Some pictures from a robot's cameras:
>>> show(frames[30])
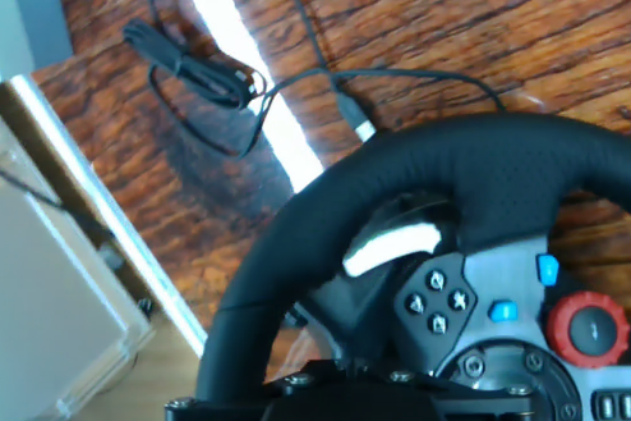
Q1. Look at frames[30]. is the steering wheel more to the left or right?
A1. right

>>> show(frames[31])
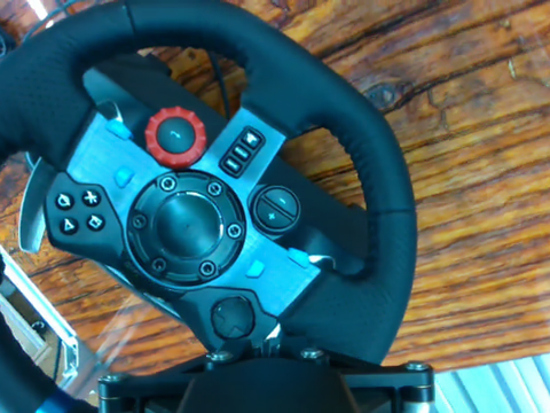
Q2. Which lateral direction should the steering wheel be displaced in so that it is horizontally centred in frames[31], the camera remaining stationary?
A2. right

